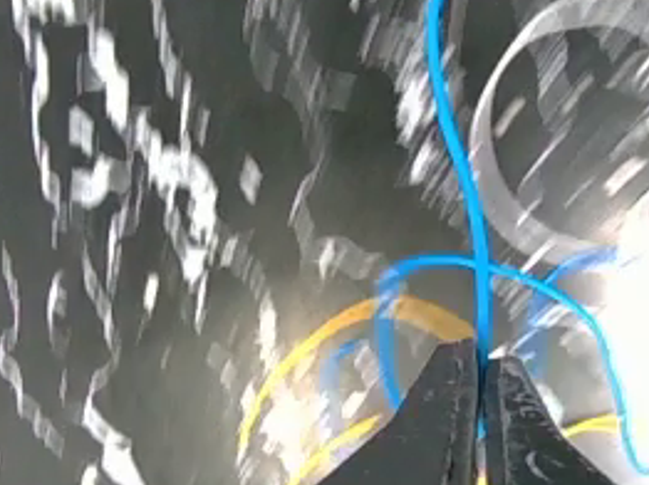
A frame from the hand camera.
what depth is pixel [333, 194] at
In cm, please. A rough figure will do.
approximately 37 centimeters
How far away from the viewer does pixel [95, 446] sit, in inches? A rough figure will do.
approximately 16 inches
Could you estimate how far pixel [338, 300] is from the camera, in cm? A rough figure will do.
approximately 37 centimeters
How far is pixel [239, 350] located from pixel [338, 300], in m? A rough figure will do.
approximately 0.04 meters
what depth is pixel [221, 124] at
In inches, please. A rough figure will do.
approximately 15 inches
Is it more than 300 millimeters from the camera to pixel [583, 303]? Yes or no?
yes
